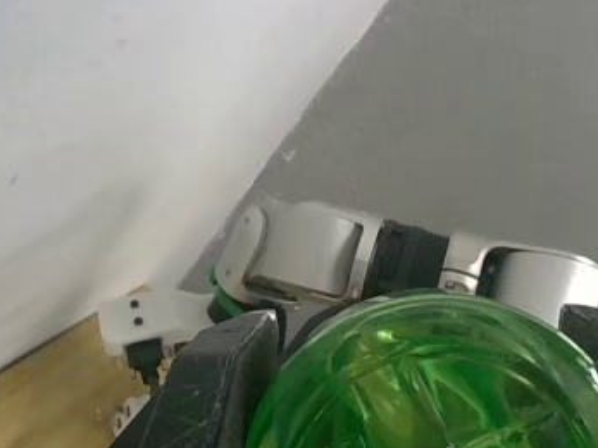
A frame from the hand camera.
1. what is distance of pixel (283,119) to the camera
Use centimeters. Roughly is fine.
67 cm.
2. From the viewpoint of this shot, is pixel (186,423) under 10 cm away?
Yes
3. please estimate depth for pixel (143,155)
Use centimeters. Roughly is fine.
Maybe 40 cm.
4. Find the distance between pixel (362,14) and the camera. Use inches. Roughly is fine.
The camera is 26 in from pixel (362,14).
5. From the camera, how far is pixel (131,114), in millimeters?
344 mm, roughly.
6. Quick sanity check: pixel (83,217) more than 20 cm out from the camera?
Yes
